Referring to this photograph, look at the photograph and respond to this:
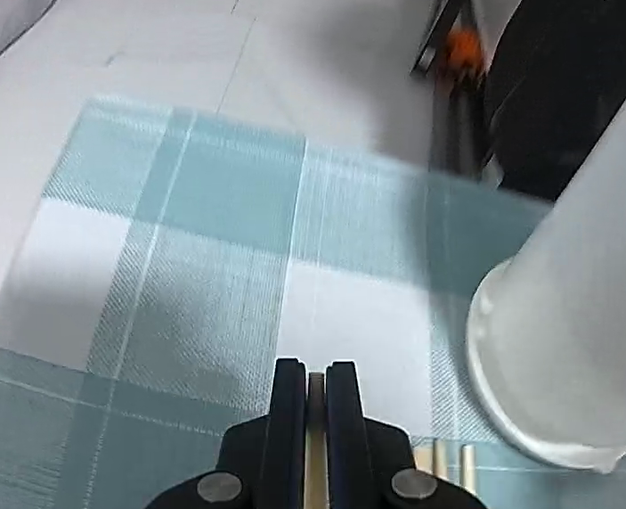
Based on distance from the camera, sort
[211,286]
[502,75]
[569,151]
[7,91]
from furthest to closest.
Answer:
1. [7,91]
2. [502,75]
3. [569,151]
4. [211,286]

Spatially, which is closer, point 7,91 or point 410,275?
point 410,275

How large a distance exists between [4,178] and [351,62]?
0.685 meters

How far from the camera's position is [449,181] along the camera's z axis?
0.309 metres

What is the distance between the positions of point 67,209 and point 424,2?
1.291 m

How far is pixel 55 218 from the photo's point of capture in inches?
8.90

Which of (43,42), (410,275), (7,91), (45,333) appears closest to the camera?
(45,333)

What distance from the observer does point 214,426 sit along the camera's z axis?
20.0 centimetres

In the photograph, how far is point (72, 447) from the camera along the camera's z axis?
0.178 m

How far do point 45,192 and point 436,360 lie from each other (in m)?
0.196

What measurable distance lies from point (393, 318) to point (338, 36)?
0.974 meters

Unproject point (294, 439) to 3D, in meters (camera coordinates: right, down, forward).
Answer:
(-0.003, 0.033, 0.093)

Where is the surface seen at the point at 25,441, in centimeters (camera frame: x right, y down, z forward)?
(-10.5, 6.9, 17.3)

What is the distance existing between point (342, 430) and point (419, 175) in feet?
0.752

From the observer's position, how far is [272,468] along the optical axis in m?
0.086

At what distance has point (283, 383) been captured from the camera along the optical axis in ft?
0.366

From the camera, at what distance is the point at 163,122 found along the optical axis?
27.4cm

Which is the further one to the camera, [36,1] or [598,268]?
[36,1]

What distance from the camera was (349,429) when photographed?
9.6 cm

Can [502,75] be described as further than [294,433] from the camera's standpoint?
Yes

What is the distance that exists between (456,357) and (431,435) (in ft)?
0.138

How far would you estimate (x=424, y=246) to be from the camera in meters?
0.278

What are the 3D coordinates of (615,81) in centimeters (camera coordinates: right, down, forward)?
(24.8, -14.1, 38.5)
